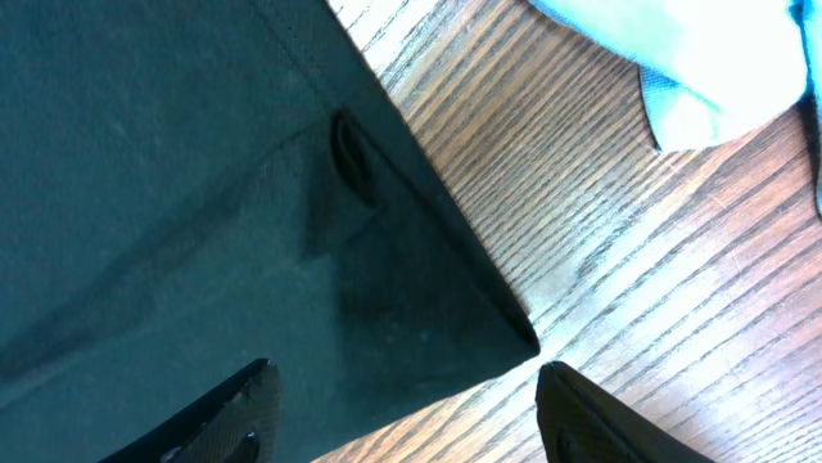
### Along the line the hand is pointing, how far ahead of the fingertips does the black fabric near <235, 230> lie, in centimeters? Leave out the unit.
6.6

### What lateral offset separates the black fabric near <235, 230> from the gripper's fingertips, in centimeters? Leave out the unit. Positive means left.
6.3

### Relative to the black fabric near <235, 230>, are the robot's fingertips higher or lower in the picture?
lower

